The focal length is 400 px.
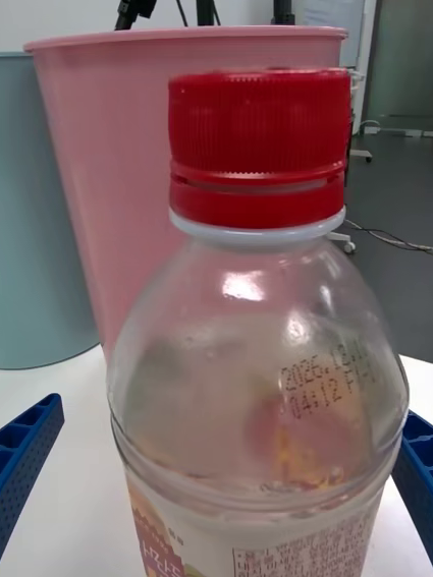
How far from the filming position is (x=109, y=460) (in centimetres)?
24.0

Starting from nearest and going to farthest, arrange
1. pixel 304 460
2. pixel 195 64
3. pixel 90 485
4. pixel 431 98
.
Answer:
pixel 304 460 < pixel 195 64 < pixel 90 485 < pixel 431 98

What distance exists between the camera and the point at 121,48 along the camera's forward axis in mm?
144

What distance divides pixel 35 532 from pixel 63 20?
183.0 cm

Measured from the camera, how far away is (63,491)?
0.223 metres

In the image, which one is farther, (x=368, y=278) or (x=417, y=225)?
(x=417, y=225)

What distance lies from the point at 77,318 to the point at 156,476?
26.1 centimetres

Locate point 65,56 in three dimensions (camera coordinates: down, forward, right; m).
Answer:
(-0.091, 0.154, -0.059)

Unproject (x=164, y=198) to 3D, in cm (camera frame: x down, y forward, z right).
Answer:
(-3.8, 16.9, -2.2)

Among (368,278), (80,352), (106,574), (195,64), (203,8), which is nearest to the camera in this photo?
(195,64)

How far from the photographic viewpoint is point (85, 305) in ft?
1.046

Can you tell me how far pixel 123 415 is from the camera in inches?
3.25

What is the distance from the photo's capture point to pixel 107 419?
0.882 feet

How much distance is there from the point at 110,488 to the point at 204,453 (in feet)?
0.599

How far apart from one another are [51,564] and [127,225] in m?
0.167

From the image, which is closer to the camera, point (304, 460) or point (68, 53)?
point (304, 460)

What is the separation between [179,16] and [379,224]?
1.815 m

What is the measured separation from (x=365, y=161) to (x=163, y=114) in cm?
483.6

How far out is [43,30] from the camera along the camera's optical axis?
1.455 metres

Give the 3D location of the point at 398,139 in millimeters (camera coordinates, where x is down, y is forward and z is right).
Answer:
(-2072, 5565, 2537)

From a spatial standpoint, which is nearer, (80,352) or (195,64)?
(195,64)

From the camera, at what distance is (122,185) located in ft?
0.563

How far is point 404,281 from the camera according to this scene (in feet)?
6.880
